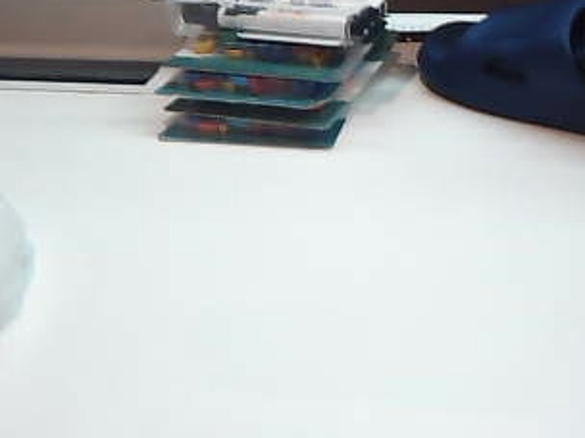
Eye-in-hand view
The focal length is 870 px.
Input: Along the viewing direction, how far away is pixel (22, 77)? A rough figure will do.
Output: 30 in
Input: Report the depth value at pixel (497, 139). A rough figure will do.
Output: 23 in
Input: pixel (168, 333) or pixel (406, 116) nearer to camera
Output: Pixel (168, 333)
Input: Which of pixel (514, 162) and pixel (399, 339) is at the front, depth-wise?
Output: Pixel (399, 339)
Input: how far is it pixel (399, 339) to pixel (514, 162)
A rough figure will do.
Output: 8 in
